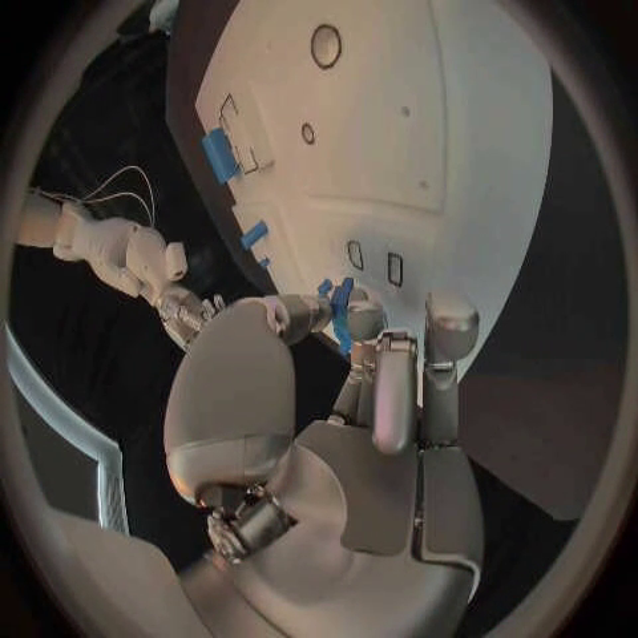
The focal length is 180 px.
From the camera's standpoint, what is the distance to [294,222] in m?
0.194

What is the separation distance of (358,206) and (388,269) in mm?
44

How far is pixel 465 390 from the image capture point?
14.7cm

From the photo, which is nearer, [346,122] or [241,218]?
[346,122]

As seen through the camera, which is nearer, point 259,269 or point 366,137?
point 366,137

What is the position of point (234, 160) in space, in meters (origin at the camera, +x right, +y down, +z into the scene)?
(-0.113, -0.168, 0.186)

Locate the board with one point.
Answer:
(439, 133)

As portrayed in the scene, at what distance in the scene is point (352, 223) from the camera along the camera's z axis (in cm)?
13.4

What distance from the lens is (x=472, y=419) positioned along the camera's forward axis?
16.2 cm

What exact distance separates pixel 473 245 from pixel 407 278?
5.3 cm

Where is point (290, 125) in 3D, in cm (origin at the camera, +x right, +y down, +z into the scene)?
(-2.3, -12.2, 10.9)

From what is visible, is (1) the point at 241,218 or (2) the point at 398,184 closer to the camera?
(2) the point at 398,184

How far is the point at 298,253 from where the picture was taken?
9.01 inches

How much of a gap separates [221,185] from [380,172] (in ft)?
1.181

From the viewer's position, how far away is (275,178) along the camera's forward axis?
16.8 cm

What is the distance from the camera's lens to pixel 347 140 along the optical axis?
89mm

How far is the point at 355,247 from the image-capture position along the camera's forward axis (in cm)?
14.6

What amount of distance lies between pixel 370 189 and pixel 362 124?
33mm
